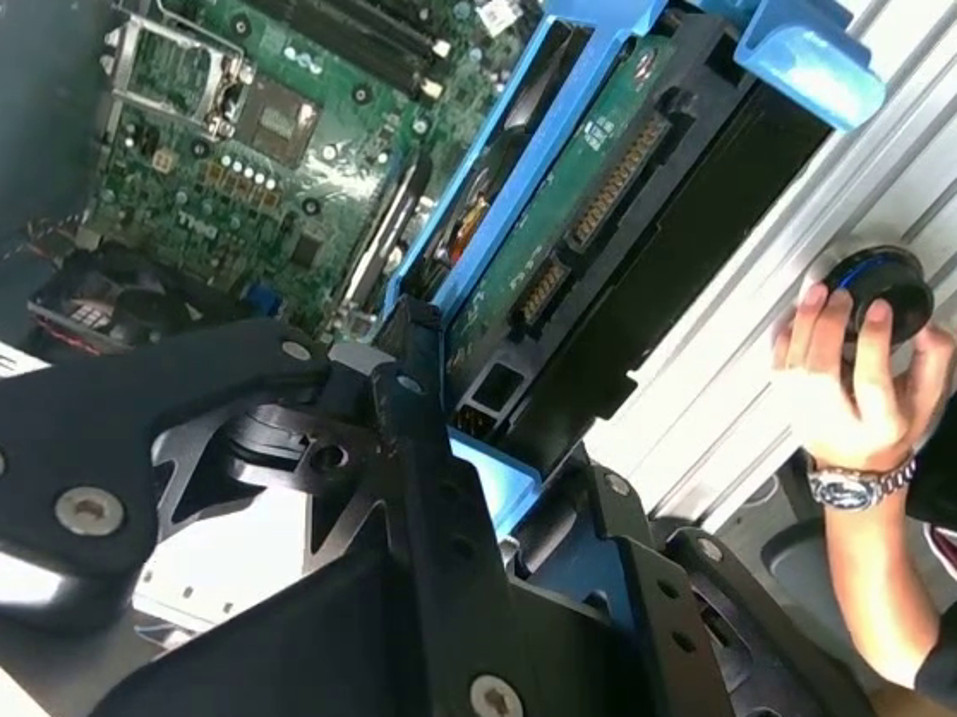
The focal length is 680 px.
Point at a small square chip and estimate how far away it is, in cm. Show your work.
Location: (276, 124)
Edge pixels: (244, 107), (311, 137)
Apparent size = sqrt((311 - 244)^2 + (137 - 107)^2) = 73 px
Actual size: about 4.2 cm
Distance from the camera = focal length * actual size / apparent size = 680 * 4.2 / 73 = 39.1 cm
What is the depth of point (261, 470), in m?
0.112
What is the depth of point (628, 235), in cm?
11.0
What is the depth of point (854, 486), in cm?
50.7
